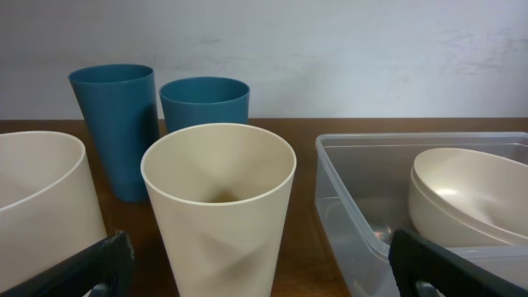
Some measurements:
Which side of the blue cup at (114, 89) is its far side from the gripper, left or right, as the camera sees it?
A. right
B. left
B
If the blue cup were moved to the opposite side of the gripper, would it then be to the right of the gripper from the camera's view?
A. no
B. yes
B
